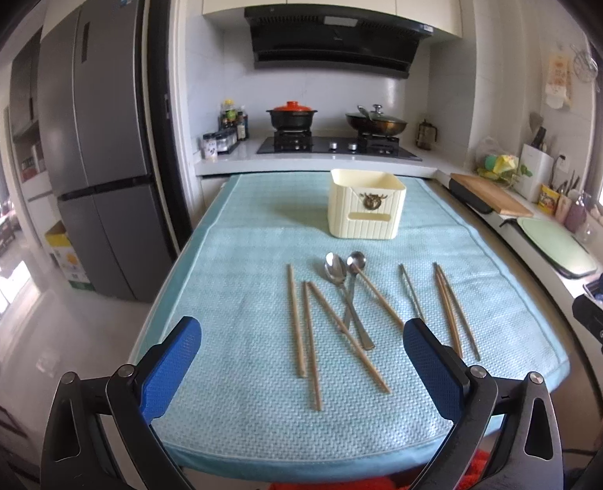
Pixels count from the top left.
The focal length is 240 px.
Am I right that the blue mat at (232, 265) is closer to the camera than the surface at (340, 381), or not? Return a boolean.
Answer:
false
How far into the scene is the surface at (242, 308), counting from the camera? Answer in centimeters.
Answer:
That's 37.3 cm.
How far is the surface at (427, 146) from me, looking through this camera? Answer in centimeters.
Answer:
Depth: 125.8 cm.
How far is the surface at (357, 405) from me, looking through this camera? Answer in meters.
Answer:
0.239 m.
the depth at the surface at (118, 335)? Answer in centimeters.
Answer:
It's 106.6 cm away.
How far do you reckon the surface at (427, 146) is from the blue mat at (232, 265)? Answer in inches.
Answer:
Close to 53.8 in.
